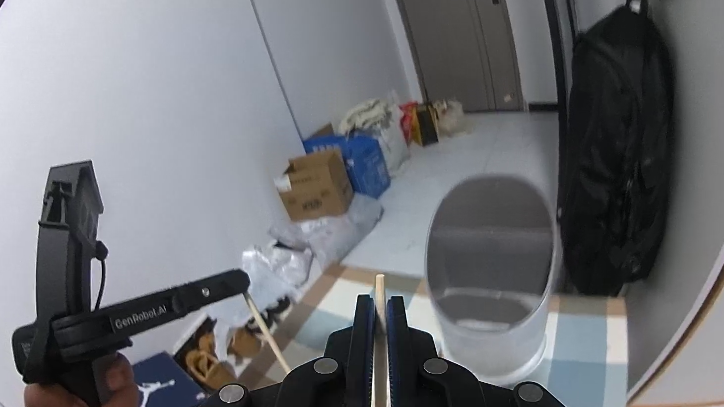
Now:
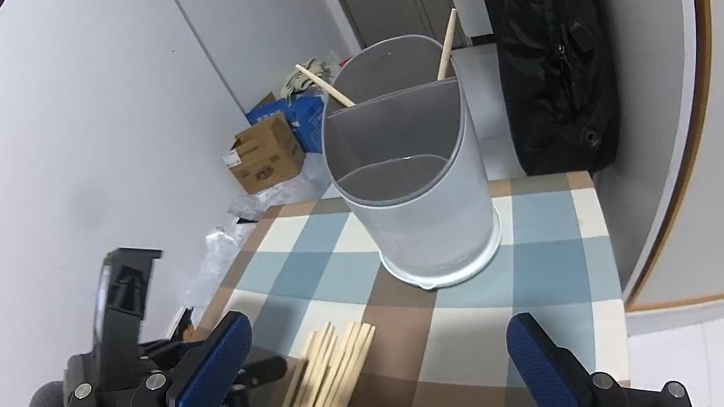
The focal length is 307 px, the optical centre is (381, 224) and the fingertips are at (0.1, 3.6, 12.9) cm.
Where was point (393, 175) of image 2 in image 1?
[481, 306]
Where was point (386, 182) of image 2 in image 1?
[474, 309]
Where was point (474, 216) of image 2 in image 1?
[533, 342]
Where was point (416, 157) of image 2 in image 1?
[504, 297]
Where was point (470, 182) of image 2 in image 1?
[542, 319]
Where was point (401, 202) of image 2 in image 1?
[485, 330]
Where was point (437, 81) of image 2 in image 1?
[536, 232]
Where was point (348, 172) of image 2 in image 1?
[443, 289]
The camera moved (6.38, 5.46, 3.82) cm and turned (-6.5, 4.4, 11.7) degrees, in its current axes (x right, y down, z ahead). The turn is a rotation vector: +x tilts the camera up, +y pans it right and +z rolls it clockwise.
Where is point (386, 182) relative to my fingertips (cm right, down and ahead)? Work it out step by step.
Same point in image 1: (474, 309)
Lens distortion: too large to triangulate
Depth ≈ 20.3 cm
Right of the camera = (x − centre x) × depth / focal length = (386 − 381) × 20.3 / 307 = 0.3 cm
Down from the camera = (y − centre y) × depth / focal length = (182 − 224) × 20.3 / 307 = -2.8 cm
Offset = (right, down, depth) − fingertips = (0.3, -2.8, 20.3) − (0.1, 3.6, 12.9) = (0.2, -6.4, 7.4) cm
If I closed now, would that point be between the fingertips? no
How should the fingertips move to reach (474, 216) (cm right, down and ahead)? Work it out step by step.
Same point in image 1: (533, 342)
Lens distortion: too large to triangulate
Depth ≈ 21.2 cm
Right of the camera ≈ 6.7 cm
Down from the camera ≈ -0.6 cm
Offset = (right, down, depth) − fingertips = (6.7, -0.6, 21.2) − (0.1, 3.6, 12.9) = (6.6, -4.2, 8.3) cm
If I closed now, would that point be between the fingertips? no
